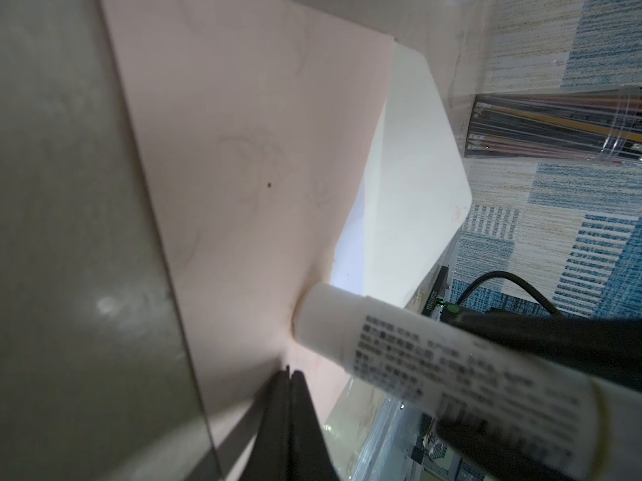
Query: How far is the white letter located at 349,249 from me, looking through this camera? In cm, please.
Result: 12.0
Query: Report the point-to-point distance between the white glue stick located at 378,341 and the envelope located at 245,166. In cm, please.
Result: 6.1
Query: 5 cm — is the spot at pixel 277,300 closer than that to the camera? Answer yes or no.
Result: no
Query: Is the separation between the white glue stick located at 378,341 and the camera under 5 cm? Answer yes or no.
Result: no
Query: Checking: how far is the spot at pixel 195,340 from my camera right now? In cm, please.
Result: 6.0
